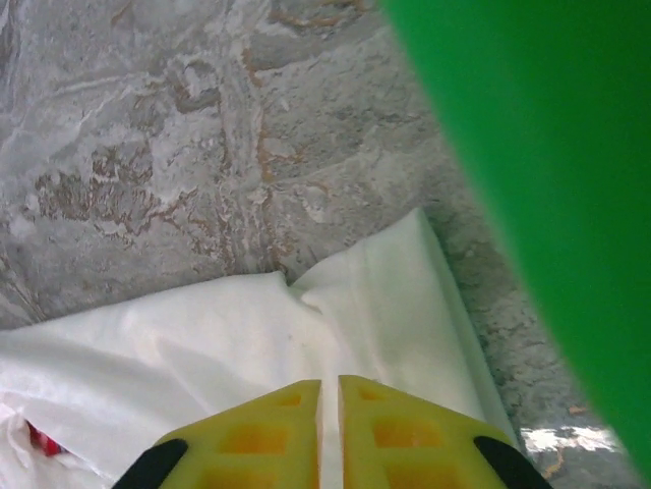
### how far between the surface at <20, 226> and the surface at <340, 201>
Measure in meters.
0.249 meters

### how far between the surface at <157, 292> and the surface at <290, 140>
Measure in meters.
0.114 meters

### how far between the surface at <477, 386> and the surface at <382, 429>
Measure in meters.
0.043 meters

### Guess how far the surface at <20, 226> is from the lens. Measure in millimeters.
264 millimeters

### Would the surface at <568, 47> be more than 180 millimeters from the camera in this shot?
Nope

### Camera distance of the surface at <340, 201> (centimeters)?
12.9 centimeters

